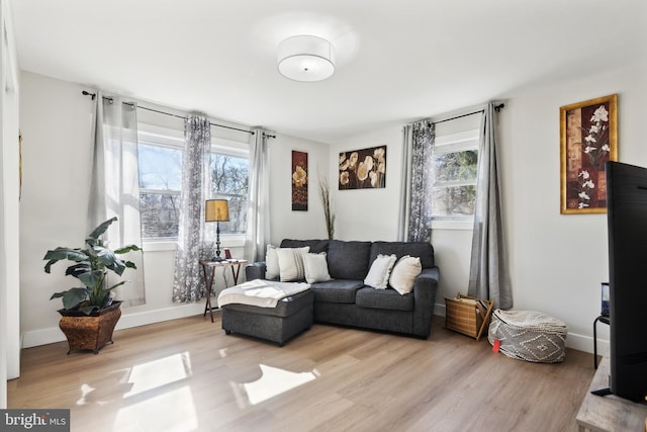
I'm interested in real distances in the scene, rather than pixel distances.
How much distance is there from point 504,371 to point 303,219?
11.2 ft

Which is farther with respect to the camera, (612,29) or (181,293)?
(181,293)

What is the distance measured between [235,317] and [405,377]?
1741 mm

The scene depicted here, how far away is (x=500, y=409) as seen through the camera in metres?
2.01

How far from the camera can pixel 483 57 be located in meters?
2.56

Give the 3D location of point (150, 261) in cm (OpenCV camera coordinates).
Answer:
(-197, 52, 363)

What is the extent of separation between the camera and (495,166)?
3.43 m

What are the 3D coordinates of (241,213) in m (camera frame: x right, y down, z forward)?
(-1.15, -0.03, 4.47)

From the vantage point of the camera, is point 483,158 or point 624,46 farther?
point 483,158

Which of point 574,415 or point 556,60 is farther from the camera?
point 556,60

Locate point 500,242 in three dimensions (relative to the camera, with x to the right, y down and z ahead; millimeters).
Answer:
(1884, 279, 3393)

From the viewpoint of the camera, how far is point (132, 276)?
134 inches

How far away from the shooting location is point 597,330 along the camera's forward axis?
2.88 meters

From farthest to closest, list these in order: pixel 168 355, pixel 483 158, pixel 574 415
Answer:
pixel 483 158 > pixel 168 355 > pixel 574 415

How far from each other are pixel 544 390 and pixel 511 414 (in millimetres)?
475

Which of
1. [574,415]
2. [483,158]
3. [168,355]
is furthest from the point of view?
[483,158]

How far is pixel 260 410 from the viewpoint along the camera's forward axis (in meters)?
1.97

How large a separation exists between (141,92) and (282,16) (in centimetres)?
206

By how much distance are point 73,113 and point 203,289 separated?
7.56 feet

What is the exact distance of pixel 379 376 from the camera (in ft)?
7.92

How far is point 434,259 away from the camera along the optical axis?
12.8ft

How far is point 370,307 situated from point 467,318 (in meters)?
0.98

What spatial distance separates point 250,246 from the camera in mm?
4391
